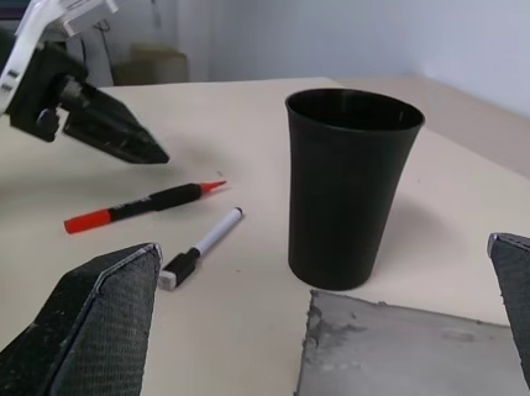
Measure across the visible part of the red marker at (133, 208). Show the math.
Physical size ≈ 13.8 cm
Endpoints: (65, 229), (225, 182)
Size in the image = √((225 - 65)² + (229 - 182)²) = 167 px
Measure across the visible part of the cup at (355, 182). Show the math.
Physical size ≈ 12.9 cm
Endpoints: (355, 90), (355, 286)
Size in the image = 286 - 90 = 196 px
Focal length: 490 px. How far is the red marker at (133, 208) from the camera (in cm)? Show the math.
Depth = focal length · physical size / size in the image = 490 · 13.8 / 167 = 40.5 cm
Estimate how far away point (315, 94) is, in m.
0.32
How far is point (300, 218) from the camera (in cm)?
30.7
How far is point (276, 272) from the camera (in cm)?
34.0
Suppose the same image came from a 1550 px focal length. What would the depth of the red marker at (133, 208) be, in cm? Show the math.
Depth = focal length · physical size / size in the image = 1550 · 13.8 / 167 = 128.1 cm
